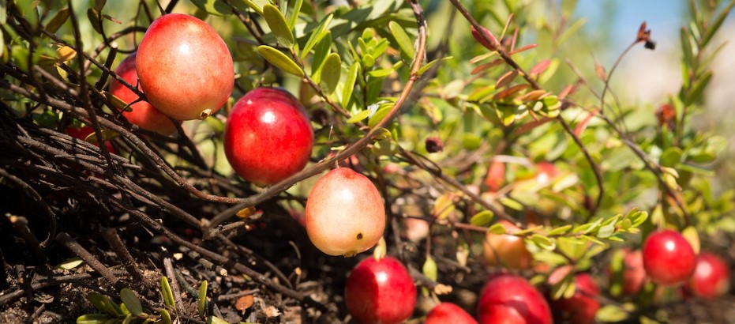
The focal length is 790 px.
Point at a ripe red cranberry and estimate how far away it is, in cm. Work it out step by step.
Location: (185, 67)
Edges: (160, 16), (208, 115)
Span in pixels = √((208 − 160)² + (115 − 16)²) = 110 px
Actual span ≈ 1.6 cm
Distance from the camera = focal length × actual span ÷ span in pixels = 790 × 1.6 ÷ 110 = 11.5 cm
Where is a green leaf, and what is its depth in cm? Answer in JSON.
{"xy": [350, 84], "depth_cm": 13.0}
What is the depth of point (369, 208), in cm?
12.0
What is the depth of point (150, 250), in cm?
13.1
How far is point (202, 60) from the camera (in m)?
0.118
